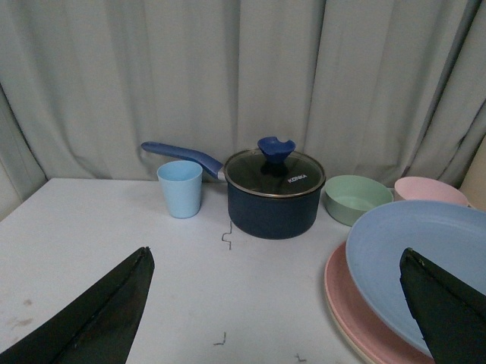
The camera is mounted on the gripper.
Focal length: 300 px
Prompt: What's the move from fingertips to the pink plate seen at (377, 344), per gripper axis? Roughly is fine. Reply in plain English.
Response: It needs 14 cm right, 25 cm down and 12 cm forward.

Prompt: What direction, left or right, puts the gripper in line with the light blue plate seen at (446, 231)? Reply in plain English.
Response: Should be right.

Prompt: How much approach distance remains between the fingertips and the light blue plate seen at (446, 231)? Roughly is fine. Reply in plain English.
Response: Approximately 26 cm.

Prompt: Looking down the gripper's axis, how far ahead of the tips is the light blue cup? Roughly is fine. Reply in plain English.
Response: Looks like 36 cm.

Prompt: Determine whether the light blue cup is positioned to the right of the gripper in the frame. Reply YES or NO.
Response: NO

